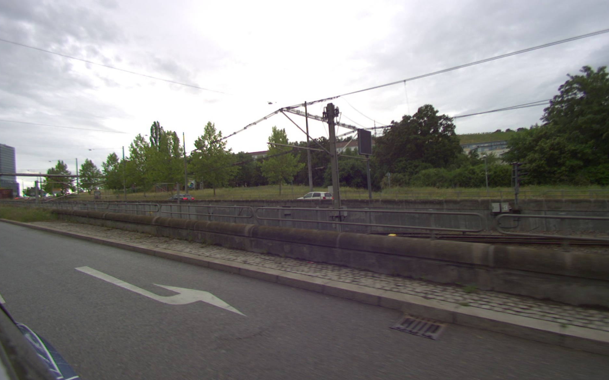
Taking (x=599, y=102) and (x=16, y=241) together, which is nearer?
(x=16, y=241)

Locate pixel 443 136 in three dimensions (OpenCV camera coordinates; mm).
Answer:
(21255, -7998, 49383)

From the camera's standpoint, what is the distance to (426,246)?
14822 millimetres

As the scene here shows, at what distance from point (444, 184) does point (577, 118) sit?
1545 centimetres

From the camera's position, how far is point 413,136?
4672 cm

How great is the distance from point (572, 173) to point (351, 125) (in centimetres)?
2991

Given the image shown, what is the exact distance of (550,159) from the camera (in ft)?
118

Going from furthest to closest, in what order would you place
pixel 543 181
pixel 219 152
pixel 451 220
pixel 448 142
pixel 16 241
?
pixel 219 152 → pixel 448 142 → pixel 543 181 → pixel 451 220 → pixel 16 241

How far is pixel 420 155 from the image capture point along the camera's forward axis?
49.1 meters

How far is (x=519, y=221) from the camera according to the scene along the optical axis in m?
17.6

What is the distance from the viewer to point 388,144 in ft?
172

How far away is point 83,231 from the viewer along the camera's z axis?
12.2 m

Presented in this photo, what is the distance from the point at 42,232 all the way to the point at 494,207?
22.0 metres

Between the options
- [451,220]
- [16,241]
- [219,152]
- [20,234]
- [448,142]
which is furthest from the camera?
[219,152]

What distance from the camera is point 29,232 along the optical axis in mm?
13388

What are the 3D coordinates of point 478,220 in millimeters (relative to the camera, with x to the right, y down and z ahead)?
(10054, 1701, 18744)

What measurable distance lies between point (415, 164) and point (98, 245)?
4334cm

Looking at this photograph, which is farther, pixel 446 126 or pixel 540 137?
pixel 446 126

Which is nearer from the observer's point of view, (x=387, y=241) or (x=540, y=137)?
(x=387, y=241)

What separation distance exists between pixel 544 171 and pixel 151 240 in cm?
4147

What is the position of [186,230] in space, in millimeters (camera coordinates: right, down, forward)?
(-3397, 1132, 9293)

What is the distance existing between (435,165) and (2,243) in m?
49.4

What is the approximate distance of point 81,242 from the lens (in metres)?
10.2
